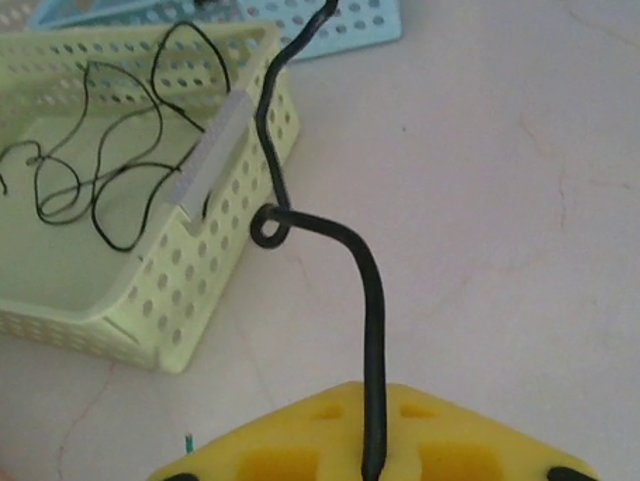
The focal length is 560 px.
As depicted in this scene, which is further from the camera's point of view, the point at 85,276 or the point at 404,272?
the point at 85,276

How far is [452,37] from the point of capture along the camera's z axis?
40.7cm

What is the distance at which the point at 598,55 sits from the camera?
351 millimetres

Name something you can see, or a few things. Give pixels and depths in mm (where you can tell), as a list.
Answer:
- pale green perforated basket [183,294]: 294 mm
- stiff black cable [372,293]

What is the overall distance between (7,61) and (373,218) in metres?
0.34

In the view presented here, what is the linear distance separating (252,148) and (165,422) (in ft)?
0.52

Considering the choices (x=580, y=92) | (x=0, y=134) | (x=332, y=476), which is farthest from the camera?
(x=0, y=134)

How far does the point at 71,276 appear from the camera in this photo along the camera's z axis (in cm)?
37.3

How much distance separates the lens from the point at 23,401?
0.33m

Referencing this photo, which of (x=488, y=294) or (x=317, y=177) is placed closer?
(x=488, y=294)

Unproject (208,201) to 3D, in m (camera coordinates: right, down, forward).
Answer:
(-0.061, -0.022, 0.312)

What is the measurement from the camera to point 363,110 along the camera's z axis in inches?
15.27

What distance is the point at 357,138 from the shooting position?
1.225 feet

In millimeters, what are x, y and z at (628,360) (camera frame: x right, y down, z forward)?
(137, 54, 239)

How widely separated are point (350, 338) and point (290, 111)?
164 millimetres

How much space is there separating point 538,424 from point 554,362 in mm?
30

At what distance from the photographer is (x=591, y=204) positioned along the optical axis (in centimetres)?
28.9

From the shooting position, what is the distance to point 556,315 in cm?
26.1
